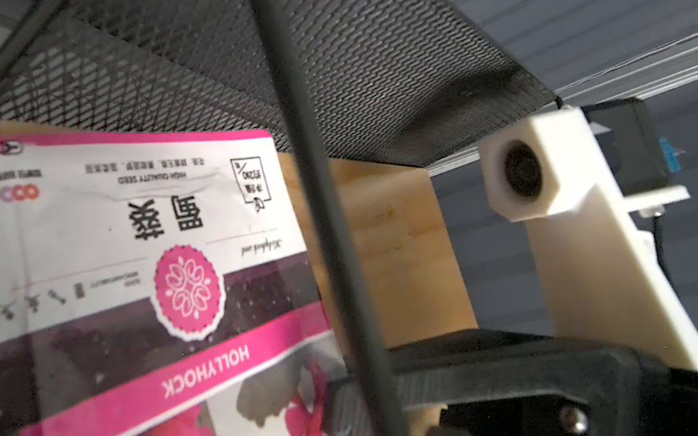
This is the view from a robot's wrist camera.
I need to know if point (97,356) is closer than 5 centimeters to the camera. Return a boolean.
false

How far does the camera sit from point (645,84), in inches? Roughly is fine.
Depth: 27 inches.

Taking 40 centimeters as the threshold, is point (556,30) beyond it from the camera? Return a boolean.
true

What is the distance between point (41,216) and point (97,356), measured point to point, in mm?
The distance is about 35 millimeters.

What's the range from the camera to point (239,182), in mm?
Looks like 165 millimeters.

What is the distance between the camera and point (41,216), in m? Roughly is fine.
Somewhere near 0.11 meters.

